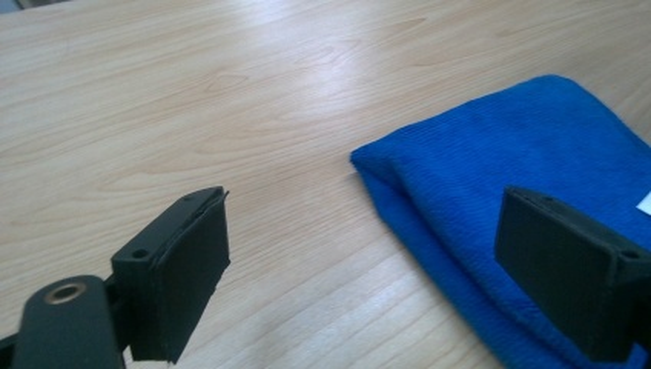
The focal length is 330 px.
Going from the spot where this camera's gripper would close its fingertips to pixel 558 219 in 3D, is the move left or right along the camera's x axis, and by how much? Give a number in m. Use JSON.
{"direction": "right", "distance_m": 0.039}

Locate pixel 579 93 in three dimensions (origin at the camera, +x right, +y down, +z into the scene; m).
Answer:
(0.152, -0.055, 0.198)

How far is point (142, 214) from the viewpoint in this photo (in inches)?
6.70

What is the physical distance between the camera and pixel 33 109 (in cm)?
21.5

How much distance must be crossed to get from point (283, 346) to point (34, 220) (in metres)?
0.141

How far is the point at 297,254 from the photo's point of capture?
0.159 meters

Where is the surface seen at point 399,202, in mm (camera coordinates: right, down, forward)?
(37, 9, 168)

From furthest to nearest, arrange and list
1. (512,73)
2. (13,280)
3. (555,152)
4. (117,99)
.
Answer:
(512,73), (117,99), (555,152), (13,280)

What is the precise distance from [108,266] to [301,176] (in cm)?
10.3

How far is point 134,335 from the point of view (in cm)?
6.6

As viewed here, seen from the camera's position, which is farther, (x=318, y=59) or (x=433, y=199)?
(x=318, y=59)

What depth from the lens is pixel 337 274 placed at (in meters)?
0.154

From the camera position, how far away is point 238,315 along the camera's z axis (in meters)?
0.142

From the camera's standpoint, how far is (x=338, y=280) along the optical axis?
5.97 inches

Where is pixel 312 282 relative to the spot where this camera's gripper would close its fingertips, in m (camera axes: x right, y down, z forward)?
(-0.016, 0.037, 0.038)

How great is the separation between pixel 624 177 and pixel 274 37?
0.251 m

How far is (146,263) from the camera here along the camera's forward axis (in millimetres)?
63

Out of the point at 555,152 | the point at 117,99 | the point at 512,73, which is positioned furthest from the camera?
the point at 512,73

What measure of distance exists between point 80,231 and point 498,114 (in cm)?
22.8

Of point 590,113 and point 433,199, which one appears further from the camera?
point 590,113

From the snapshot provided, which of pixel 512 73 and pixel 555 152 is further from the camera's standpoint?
pixel 512 73

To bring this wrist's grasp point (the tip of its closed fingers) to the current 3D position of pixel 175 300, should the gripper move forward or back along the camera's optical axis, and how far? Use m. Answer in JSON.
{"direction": "back", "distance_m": 0.043}

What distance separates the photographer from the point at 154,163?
19.0cm

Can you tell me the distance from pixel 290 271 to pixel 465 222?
0.081 meters

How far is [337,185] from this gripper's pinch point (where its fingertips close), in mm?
71

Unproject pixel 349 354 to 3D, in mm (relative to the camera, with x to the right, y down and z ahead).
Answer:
(9, 68, 134)

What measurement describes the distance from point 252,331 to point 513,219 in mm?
109
